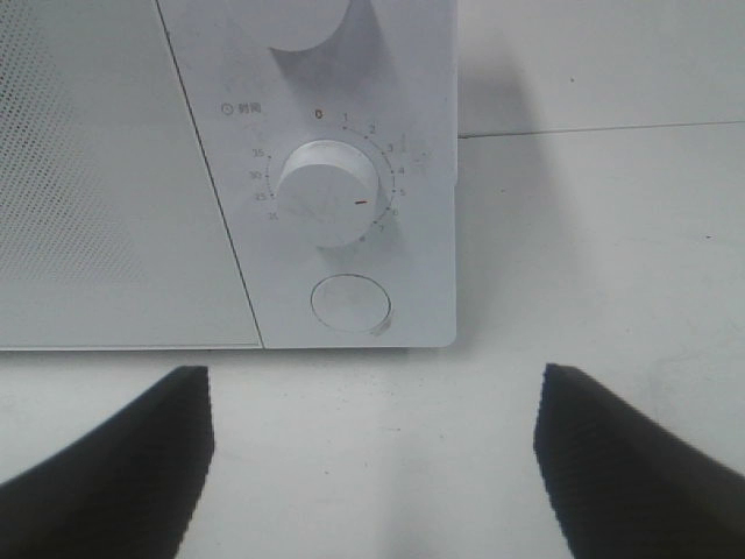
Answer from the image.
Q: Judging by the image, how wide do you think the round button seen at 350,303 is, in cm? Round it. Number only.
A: 3
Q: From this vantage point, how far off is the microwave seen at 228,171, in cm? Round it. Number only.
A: 22
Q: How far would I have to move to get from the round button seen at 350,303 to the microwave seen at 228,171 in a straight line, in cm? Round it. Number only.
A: 8
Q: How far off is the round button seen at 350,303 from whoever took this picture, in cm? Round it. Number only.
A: 26
